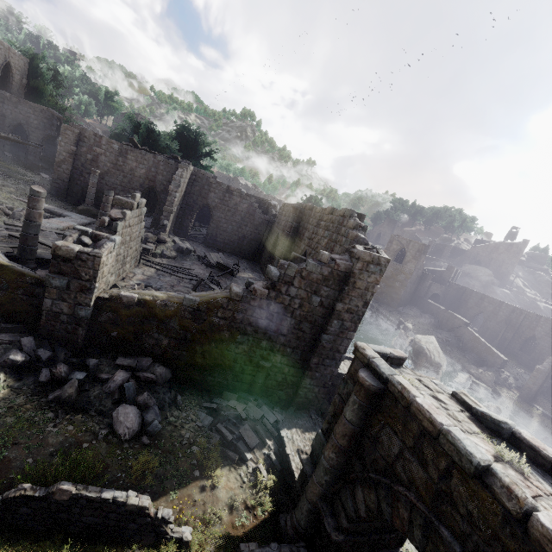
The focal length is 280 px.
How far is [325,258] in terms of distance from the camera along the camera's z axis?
10469 mm

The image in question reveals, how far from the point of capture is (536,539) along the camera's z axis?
3.45 meters

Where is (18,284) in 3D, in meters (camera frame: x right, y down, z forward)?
(-8.19, 0.26, 8.78)

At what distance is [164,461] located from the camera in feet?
25.7

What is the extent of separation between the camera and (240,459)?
9055mm

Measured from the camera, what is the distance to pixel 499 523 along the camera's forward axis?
383 cm

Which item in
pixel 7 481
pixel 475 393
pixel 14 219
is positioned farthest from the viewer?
pixel 475 393

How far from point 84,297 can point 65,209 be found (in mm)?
18864

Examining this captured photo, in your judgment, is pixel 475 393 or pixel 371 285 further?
pixel 475 393

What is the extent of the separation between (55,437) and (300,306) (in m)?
8.21

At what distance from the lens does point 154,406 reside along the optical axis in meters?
8.93

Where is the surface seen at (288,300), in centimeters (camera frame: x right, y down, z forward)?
(49, 96, 1080)

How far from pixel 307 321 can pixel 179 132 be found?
4871 cm

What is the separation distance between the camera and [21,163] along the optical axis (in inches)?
1195

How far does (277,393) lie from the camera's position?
39.1 feet

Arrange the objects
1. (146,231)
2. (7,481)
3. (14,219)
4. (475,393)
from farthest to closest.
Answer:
(475,393)
(146,231)
(14,219)
(7,481)

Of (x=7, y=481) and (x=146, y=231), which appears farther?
(x=146, y=231)

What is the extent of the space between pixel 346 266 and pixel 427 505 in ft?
24.1

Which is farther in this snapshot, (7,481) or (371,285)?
(371,285)

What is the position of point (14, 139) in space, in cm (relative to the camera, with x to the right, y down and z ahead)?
(-2091, -1092, 2205)

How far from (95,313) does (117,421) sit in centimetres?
370

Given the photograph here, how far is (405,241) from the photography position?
148 ft

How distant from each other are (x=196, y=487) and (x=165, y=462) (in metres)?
1.11
